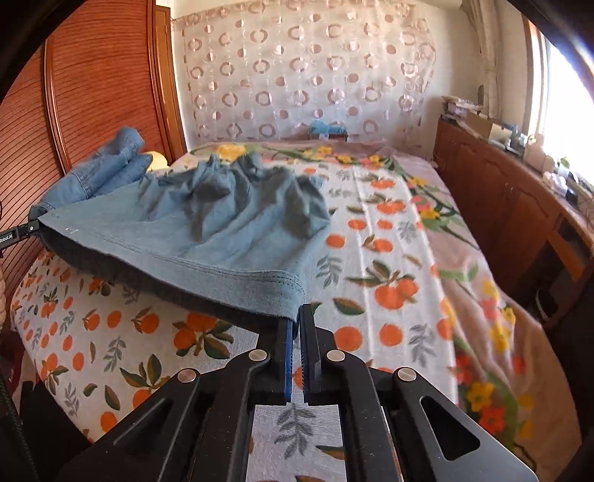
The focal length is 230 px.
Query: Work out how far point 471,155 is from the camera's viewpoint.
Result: Somewhere near 101.2 cm.
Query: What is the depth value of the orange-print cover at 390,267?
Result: 17.5 cm.
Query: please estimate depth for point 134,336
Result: Close to 13.5 cm.
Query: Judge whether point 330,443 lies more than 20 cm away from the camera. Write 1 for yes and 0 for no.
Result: 0
